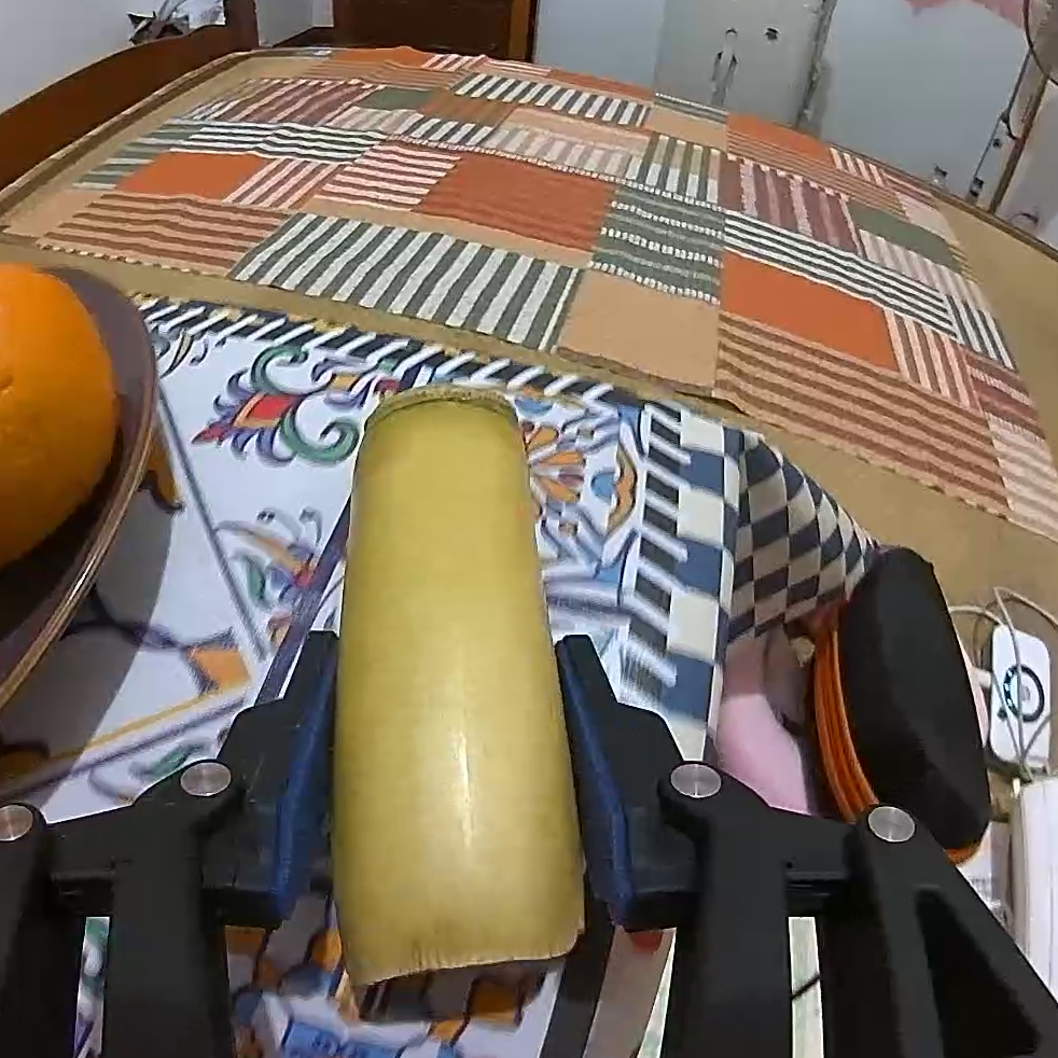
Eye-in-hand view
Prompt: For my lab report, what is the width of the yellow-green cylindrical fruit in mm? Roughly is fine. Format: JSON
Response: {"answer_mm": 35}

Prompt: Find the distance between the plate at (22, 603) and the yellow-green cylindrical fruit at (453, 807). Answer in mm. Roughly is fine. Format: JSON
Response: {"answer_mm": 91}

